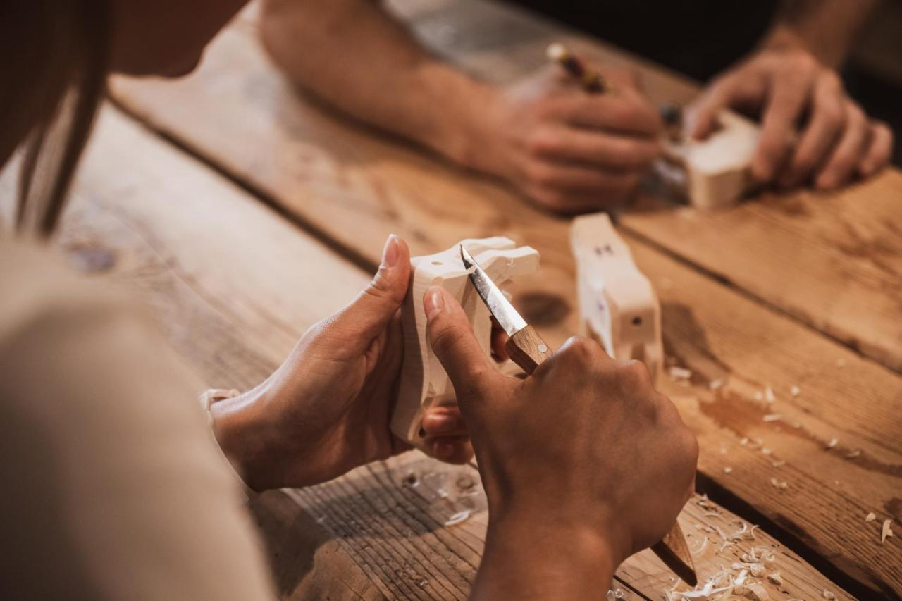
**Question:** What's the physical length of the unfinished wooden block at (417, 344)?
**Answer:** The span of the unfinished wooden block at (417, 344) along its longest direction is 10.1 cm.

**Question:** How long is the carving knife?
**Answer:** Based on the photo, the length of the carving knife is estimated at 17.4 cm.

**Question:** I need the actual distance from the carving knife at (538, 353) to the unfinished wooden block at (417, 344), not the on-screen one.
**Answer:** In the real scene, the carving knife at (538, 353) and the unfinished wooden block at (417, 344) are separated by 6.5 cm, point to point.

